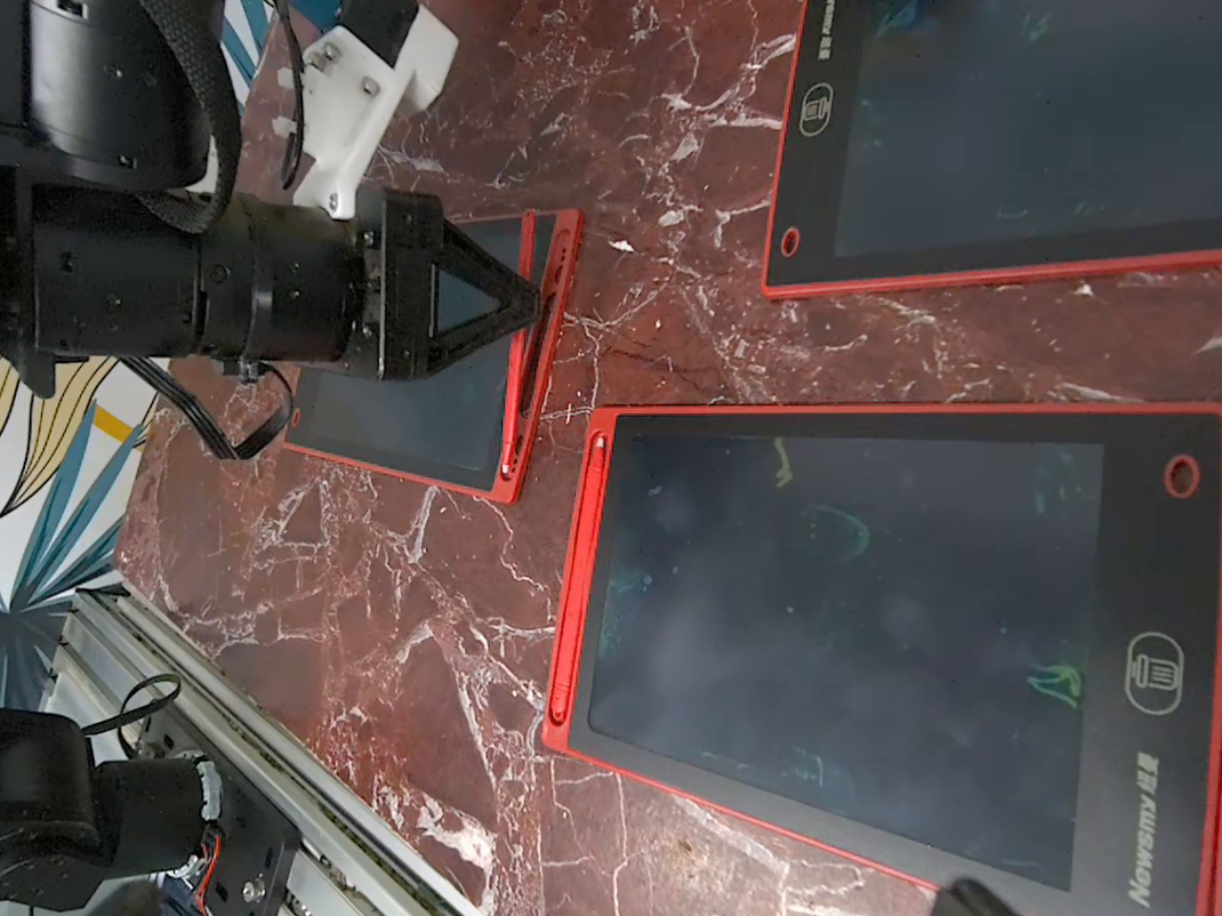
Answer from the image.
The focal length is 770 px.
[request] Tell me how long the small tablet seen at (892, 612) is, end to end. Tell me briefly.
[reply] Roughly 22 cm at its longest.
